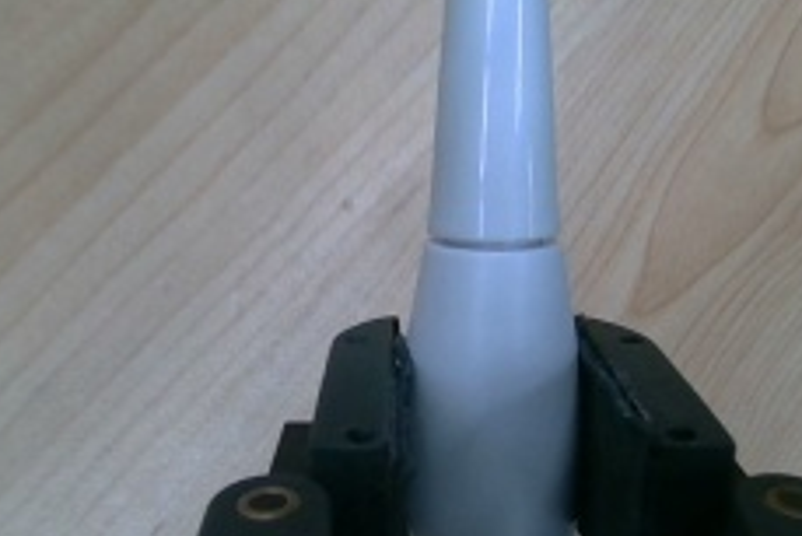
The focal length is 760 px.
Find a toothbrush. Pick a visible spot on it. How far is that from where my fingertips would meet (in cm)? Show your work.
Where the fingertips would meet: at (471, 390), depth: about 11.4 cm
Toothbrush: at (492, 331), depth: about 8.9 cm
Ahead = object depth - fingertip depth = 8.9 - 11.4 = -2.5 cm
Right of the fingertips: about 0.0 cm
Down from the fingertips: about -0.9 cm
Total distance = sqrt(ahead^2 + right^2 + down^2) = sqrt((-2.5)^2 + 0.0^2 + (-0.9)^2) = 2.7 cm
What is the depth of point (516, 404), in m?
0.090
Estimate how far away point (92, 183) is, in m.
0.167
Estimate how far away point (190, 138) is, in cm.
17.0
